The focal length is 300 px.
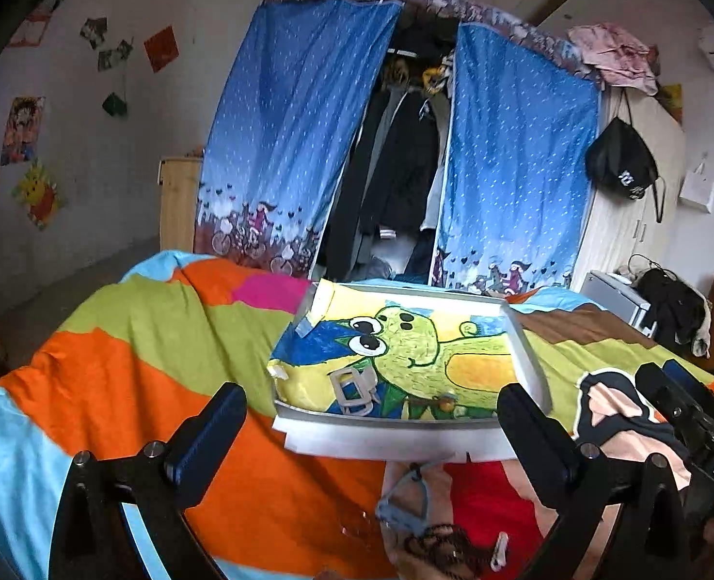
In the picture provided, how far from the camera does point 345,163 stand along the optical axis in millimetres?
1037

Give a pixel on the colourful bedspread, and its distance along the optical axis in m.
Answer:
(140, 361), 0.315 m

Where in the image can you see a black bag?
[620, 167]

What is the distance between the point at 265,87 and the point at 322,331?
1059 mm

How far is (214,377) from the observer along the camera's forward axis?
34.7 cm

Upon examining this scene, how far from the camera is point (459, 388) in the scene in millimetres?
368

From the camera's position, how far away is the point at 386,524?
240 millimetres

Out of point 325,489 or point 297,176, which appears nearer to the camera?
point 325,489

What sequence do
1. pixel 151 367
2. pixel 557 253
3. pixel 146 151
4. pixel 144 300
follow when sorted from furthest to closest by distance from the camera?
1. pixel 146 151
2. pixel 557 253
3. pixel 144 300
4. pixel 151 367

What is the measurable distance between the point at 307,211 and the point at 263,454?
947 millimetres

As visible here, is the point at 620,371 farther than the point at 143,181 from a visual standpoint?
No

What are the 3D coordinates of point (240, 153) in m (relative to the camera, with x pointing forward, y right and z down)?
(1.057, -0.477, -0.558)

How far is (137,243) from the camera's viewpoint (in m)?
1.867

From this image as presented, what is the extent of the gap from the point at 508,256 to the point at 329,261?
2.378 ft

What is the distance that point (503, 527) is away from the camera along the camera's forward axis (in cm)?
22.9

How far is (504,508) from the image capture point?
0.825 feet

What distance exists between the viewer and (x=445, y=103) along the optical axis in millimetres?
1013

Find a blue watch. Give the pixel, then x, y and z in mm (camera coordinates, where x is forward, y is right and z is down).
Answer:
(406,502), at (255, 51, 226)

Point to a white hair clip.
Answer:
(499, 557)

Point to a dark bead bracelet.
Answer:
[445, 553]

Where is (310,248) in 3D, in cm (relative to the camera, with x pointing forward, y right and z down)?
(114.5, -18.2, -16.3)

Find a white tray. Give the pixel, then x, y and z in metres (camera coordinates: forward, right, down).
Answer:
[397, 441], at (0.304, 0.044, 0.172)

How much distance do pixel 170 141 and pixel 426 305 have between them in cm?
247.2
